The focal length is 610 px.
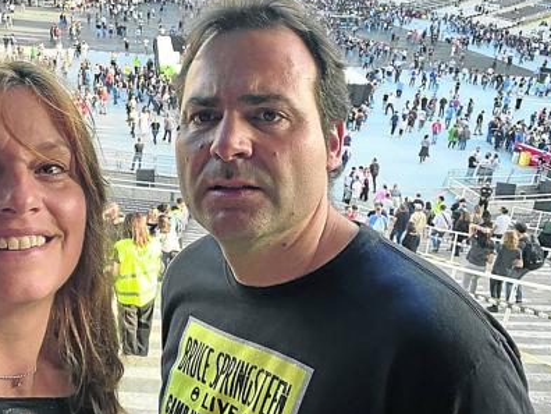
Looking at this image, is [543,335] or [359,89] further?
[359,89]

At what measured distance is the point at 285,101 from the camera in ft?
5.23

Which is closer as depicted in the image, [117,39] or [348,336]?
[348,336]

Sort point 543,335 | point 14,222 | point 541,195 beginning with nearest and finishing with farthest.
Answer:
point 14,222
point 543,335
point 541,195

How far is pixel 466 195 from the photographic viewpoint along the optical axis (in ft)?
54.0

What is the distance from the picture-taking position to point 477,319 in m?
1.43

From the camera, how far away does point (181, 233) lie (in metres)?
10.1

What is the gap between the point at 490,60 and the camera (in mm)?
36953

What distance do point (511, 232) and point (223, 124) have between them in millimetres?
6899

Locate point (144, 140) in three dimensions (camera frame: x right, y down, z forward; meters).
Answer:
(-4.10, -2.08, 18.87)

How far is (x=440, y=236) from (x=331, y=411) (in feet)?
36.7

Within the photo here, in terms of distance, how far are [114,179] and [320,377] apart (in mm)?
13651

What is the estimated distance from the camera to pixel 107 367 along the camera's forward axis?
1.86 meters

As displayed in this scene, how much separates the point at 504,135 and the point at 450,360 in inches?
878

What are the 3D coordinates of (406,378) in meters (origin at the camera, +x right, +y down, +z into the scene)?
(0.28, 0.37, 1.36)

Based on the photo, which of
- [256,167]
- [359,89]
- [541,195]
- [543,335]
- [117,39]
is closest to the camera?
[256,167]

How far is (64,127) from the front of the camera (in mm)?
1517

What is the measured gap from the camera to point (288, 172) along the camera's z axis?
5.18 feet

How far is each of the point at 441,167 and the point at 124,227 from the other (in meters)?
15.8

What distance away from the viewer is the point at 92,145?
1625mm

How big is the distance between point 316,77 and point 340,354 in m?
0.74

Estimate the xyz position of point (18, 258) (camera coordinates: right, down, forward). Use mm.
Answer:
(-574, 115, 1329)
